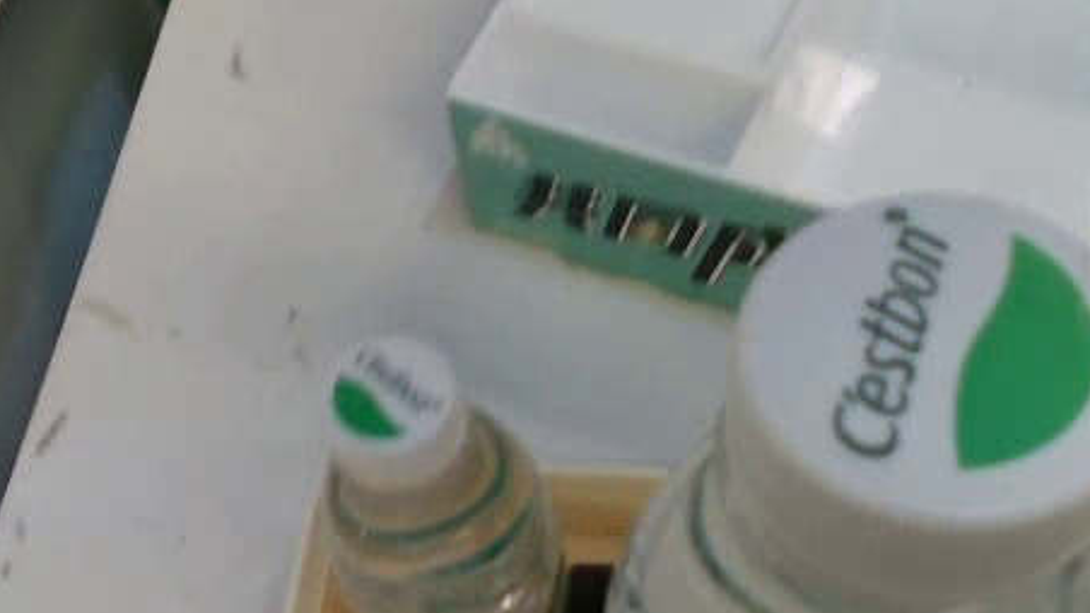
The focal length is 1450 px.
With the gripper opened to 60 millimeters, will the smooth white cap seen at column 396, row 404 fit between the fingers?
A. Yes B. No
A
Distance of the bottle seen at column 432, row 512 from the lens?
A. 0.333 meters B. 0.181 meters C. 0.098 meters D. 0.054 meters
A
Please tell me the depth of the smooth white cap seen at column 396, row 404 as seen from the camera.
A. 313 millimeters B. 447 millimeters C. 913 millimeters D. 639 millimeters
A
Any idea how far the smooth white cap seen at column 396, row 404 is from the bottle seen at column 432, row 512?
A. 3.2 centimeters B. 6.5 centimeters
A
